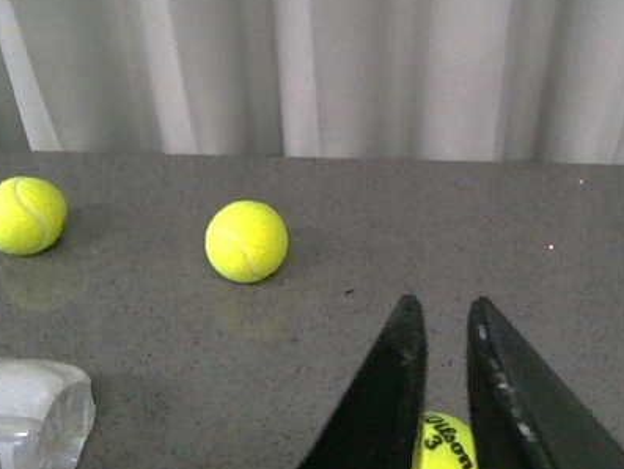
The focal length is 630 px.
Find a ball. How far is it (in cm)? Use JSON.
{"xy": [247, 235], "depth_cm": 49.7}
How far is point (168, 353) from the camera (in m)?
0.458
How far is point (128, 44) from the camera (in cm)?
67.5
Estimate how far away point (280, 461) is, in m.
0.383
